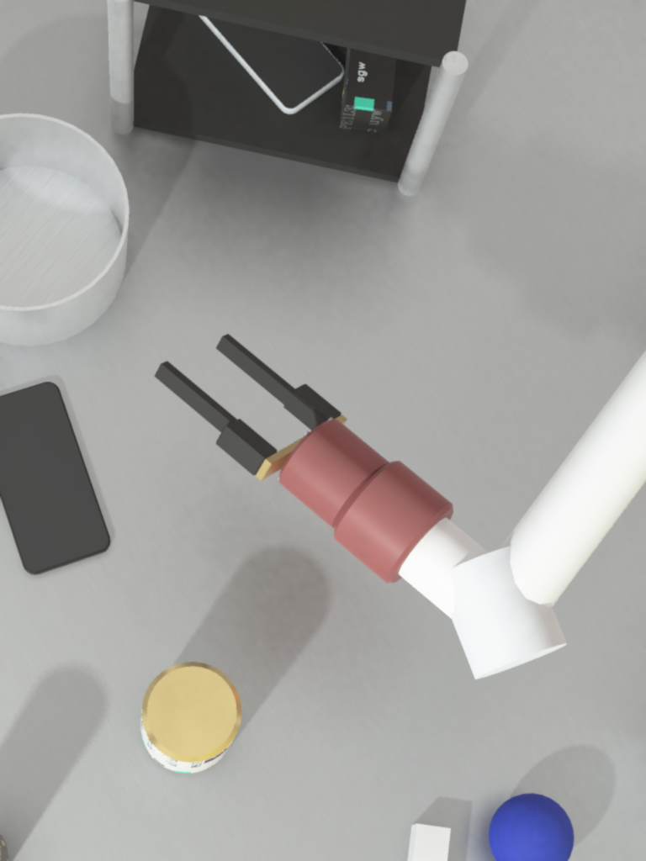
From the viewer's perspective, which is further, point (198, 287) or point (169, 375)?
point (198, 287)

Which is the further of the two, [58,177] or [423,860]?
[58,177]

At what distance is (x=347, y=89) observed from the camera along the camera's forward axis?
4.856 ft

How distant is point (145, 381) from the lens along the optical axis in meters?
1.449

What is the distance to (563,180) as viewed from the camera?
1.540m

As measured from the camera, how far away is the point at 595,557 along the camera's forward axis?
57.04 inches

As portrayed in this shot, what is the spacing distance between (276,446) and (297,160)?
0.857ft

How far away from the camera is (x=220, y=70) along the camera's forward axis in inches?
59.86

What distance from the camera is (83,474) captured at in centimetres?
141.4

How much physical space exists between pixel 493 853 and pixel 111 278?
54.9 centimetres

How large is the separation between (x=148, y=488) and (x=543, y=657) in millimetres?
355

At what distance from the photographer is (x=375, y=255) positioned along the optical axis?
1.502m

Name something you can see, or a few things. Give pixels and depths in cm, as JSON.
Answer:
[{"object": "can", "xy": [190, 716], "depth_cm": 126.9}, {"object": "ball", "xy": [531, 830], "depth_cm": 131.7}]

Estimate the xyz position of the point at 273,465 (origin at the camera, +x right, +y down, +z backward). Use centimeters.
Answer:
(-3.4, 2.4, -117.9)

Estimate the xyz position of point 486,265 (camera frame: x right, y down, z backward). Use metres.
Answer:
(0.143, -0.145, -1.510)

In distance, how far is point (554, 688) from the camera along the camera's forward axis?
4.643 feet

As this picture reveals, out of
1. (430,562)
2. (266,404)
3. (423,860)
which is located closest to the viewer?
(430,562)

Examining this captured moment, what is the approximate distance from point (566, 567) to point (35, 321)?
19.32 inches
